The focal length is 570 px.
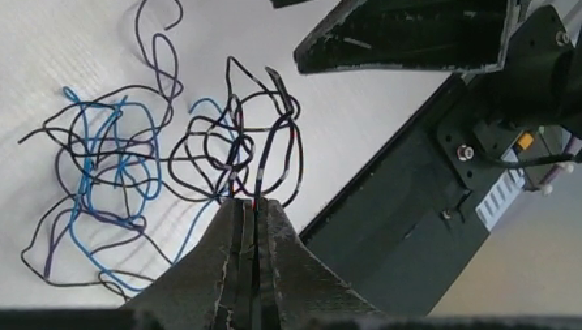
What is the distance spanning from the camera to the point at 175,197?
0.362 m

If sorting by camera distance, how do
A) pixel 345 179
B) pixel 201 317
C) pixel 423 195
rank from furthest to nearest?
pixel 423 195 > pixel 345 179 > pixel 201 317

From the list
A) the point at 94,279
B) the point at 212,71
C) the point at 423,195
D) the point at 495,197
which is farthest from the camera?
the point at 495,197

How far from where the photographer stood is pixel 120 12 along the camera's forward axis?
0.340 metres

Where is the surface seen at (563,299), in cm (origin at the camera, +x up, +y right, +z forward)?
(-13.0, 26.3, 56.5)

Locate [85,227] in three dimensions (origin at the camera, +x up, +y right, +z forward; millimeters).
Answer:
(-37, -123, 334)

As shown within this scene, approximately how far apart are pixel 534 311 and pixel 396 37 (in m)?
0.419

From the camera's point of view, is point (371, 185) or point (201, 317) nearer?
point (201, 317)

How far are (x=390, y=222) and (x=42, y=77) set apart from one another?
0.277 meters

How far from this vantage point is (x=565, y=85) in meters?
0.433

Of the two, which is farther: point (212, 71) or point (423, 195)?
point (423, 195)

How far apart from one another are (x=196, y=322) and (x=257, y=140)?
0.322 metres

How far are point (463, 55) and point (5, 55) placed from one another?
0.244 meters

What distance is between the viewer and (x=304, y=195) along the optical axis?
0.411 m

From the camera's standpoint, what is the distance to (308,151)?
0.412 metres

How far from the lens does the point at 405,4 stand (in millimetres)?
212

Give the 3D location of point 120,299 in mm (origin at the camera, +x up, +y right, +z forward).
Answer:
(-82, -105, 346)

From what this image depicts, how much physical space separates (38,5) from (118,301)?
182 millimetres

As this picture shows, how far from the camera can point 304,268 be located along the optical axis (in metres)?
0.096

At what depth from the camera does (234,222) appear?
12.2 cm

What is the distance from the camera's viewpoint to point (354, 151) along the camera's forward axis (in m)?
0.432

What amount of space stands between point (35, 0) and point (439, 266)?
0.364 metres

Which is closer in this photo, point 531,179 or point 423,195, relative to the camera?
point 423,195
